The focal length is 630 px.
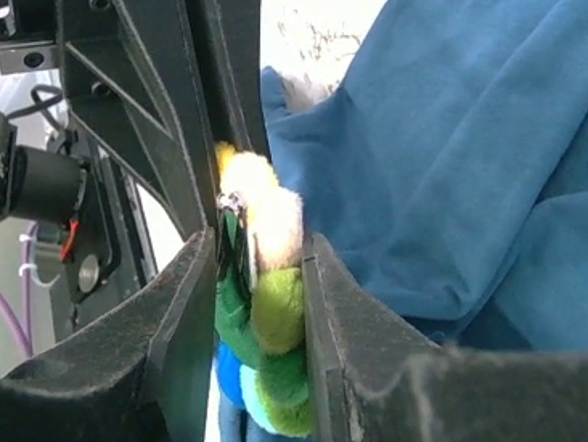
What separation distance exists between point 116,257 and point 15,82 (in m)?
0.38

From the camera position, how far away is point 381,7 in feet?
1.12

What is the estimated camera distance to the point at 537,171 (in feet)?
0.81

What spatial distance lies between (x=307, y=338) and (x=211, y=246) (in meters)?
0.03

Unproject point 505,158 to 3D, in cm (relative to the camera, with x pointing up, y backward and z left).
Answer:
(2.5, -25.2, -8.5)

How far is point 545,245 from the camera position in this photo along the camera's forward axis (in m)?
0.25

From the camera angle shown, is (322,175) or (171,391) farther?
(322,175)

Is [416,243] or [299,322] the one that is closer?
[299,322]

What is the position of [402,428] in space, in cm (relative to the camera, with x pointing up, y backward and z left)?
(-1.3, -4.2, -0.7)

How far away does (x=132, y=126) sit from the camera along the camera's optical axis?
0.612 ft

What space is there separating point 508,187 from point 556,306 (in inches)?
1.97

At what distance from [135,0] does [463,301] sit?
172mm

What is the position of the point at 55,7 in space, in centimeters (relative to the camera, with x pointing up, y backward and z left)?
(6.3, -18.1, 7.1)

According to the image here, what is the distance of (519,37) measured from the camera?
0.28 meters

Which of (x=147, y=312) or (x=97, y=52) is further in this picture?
(x=97, y=52)

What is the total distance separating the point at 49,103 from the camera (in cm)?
63.0

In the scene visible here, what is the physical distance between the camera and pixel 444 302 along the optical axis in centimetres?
25.1

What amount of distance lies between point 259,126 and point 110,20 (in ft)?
0.18

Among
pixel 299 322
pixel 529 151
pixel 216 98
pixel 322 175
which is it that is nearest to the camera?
pixel 299 322

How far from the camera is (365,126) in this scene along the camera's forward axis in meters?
0.34

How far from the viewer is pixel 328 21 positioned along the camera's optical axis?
37.7cm

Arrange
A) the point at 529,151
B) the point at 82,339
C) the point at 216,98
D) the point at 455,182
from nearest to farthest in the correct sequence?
1. the point at 82,339
2. the point at 216,98
3. the point at 529,151
4. the point at 455,182
